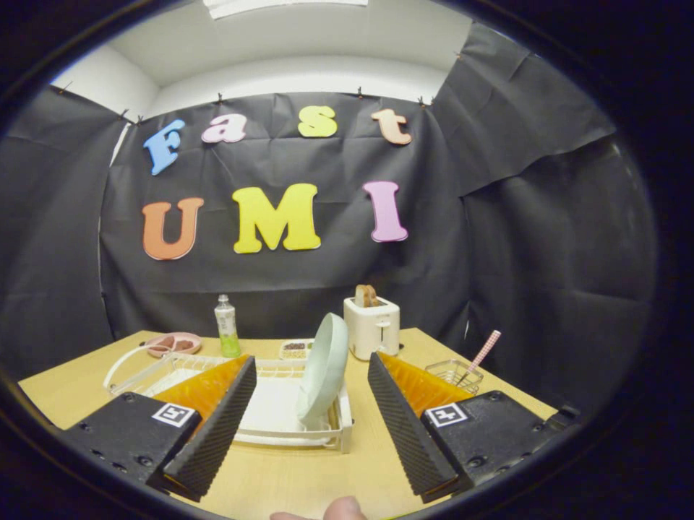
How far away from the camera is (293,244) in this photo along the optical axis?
911mm

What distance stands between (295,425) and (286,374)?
8.35 inches

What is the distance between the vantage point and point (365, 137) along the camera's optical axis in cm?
99.4

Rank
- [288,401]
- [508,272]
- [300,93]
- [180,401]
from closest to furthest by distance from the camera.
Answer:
1. [180,401]
2. [288,401]
3. [508,272]
4. [300,93]

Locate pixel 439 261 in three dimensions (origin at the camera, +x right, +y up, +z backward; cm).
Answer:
(43.4, -0.3, -103.4)

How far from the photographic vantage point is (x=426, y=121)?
40.60 inches

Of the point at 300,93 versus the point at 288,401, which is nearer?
the point at 288,401

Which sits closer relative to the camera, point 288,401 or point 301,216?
point 288,401

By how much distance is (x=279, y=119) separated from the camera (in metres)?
0.90

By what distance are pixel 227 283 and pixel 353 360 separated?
592 mm

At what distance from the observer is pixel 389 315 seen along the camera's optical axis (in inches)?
23.71

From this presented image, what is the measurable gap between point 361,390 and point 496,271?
0.81 meters

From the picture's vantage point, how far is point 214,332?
79.9 centimetres

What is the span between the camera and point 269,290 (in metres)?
0.87

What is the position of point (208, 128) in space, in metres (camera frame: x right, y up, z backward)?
(-0.639, 0.751, -0.802)

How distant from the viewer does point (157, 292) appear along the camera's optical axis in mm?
741

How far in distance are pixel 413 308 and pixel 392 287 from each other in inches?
6.34

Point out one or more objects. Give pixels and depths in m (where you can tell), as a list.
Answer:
- white dish rack [280, 415]: 0.307 m
- bare wooden tabletop [295, 480]
- pink divided dish [173, 344]: 0.573 m
- pale green plate [324, 368]
- green bottle [226, 326]: 0.582 m
- white toaster [371, 325]: 0.593 m
